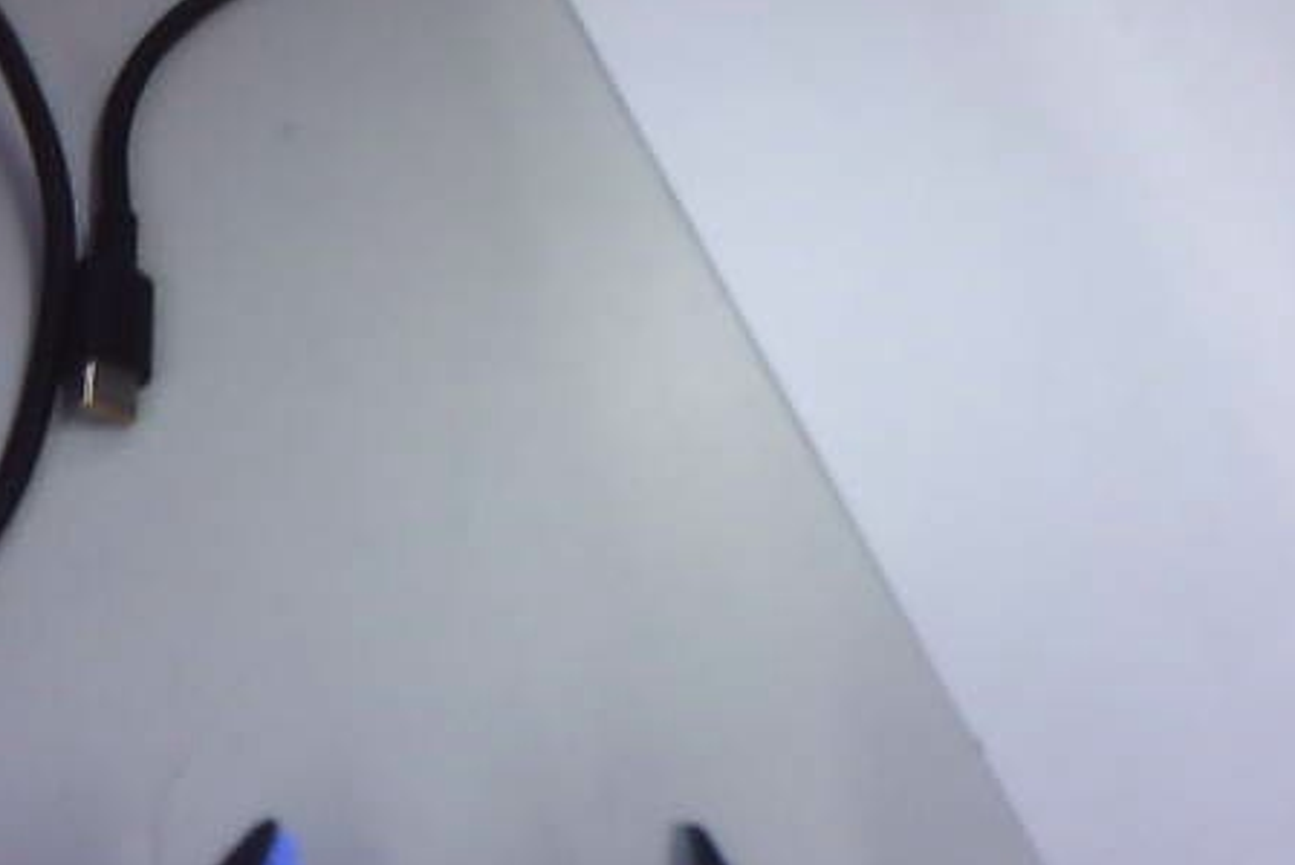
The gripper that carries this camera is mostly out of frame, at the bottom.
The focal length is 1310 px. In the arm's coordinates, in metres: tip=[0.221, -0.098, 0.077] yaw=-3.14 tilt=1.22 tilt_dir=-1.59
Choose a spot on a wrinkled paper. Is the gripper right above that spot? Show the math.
Wrinkled paper: pixel (1044, 258)
Spot straight below the gripper: below the picture
Gap right in the picture ≈ 0.083 m
Gap up in the picture ≈ 0.116 m
Picture right, in the arm's axes = (cos(yaw), sin(yaw)) = (cos(-3.14), sin(-3.14)) = (-1.000, -0.002)
Picture up, in the arm's axes = (-sin(yaw), cos(yaw)) = (0.002, -1.000)
Move = gap right × picture right + gap up × picture up = 0.083 × (-1.000, -0.002) + 0.116 × (0.002, -1.000) = (-0.083, -0.116) m
New position = tip + move = (0.221, -0.098) + (-0.083, -0.116) = (0.138, -0.214) m
Length of the move = √((-0.083)² + (-0.116)²) = 0.143 m
Lined up (within 0.02 m)? 0.143 ≥ 0.02, so no
